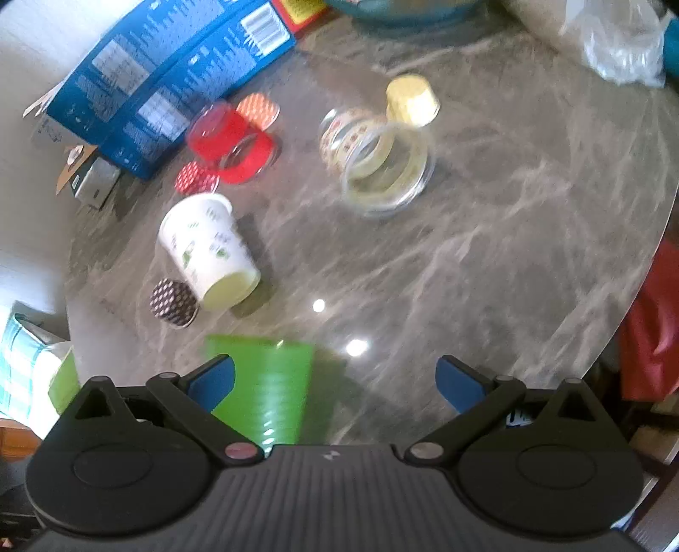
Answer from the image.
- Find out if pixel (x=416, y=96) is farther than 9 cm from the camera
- yes
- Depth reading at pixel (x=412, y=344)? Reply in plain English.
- Around 20.6 cm.
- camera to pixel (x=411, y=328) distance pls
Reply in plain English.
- Approximately 20.9 cm.
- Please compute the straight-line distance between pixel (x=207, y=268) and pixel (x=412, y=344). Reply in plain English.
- Straight line: 15.5 cm.
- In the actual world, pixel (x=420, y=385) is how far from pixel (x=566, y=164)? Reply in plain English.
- About 20.9 cm.
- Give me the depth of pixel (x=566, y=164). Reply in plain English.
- 19.3 cm from the camera.
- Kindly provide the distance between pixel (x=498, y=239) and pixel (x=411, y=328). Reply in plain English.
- Around 8.9 cm, point to point.
